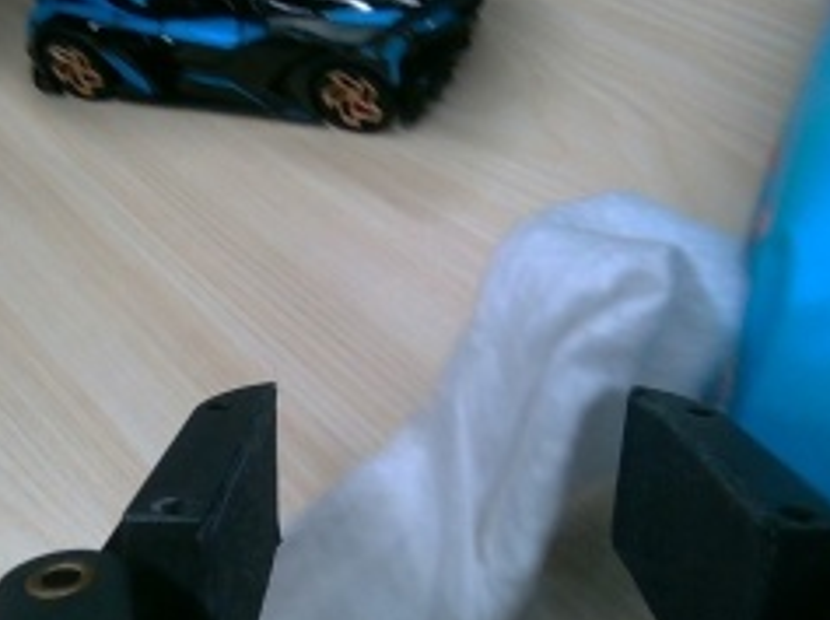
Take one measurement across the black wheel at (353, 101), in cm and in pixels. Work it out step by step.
Physical span ≈ 1.7 cm
Edges: (353, 68), (353, 131)
Span in pixels = 131 - 68 = 63 px
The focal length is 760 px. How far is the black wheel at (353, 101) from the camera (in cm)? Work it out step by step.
Depth = focal length × physical span / span in pixels = 760 × 1.7 / 63 = 20.5 cm
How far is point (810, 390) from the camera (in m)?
0.10
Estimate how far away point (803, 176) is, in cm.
10.5
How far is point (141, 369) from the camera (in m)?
0.18
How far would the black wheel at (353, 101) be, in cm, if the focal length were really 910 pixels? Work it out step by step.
Depth = focal length × physical span / span in pixels = 910 × 1.7 / 63 = 24.6 cm
